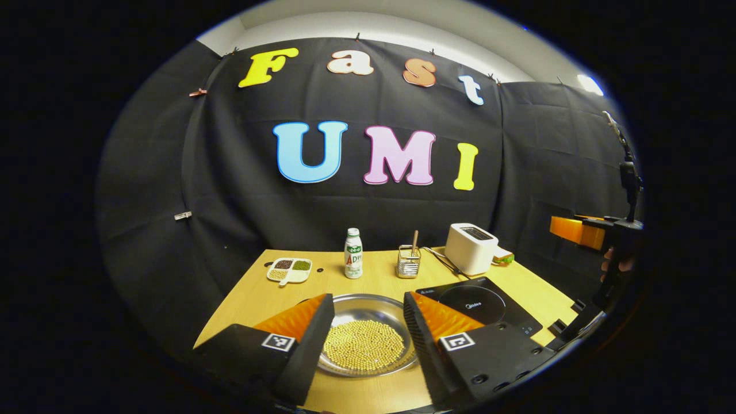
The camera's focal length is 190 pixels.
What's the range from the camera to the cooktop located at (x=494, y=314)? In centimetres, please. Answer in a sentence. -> That's 31.8 cm.
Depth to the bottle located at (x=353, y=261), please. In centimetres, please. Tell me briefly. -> Looks like 59.9 cm.
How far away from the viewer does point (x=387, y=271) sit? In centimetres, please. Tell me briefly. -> Somewhere near 67.8 cm.
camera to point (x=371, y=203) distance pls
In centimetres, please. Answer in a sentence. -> It's about 88.3 cm away.
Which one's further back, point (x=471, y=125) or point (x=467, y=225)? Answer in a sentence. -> I think point (x=471, y=125).
